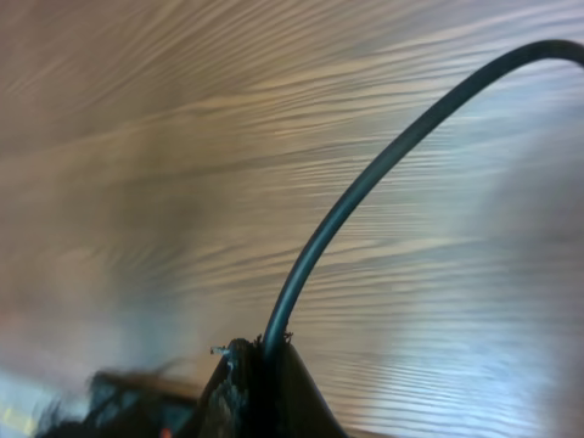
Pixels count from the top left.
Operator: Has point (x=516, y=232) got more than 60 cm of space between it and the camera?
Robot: no
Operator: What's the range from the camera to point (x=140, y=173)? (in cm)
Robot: 49.8
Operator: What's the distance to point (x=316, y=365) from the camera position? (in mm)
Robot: 414
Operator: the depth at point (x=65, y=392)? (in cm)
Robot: 68.4
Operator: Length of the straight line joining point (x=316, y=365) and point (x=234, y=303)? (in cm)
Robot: 11.6
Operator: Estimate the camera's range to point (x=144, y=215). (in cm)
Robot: 50.8
